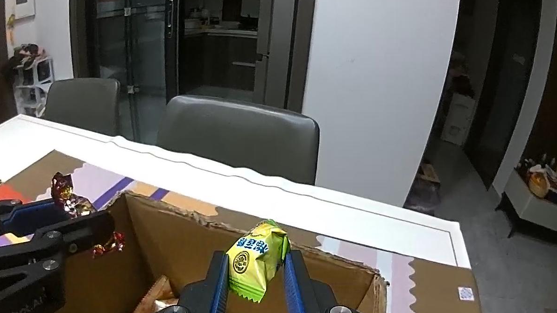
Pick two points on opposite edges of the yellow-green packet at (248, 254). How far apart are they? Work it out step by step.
True size ≈ 2.1 cm
Endpoints: (231, 245), (277, 270)
Size in the image = √((277 - 231)² + (270 - 245)²) = 52 px
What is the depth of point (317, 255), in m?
0.198
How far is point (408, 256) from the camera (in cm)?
40.1
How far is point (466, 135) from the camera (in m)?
2.618
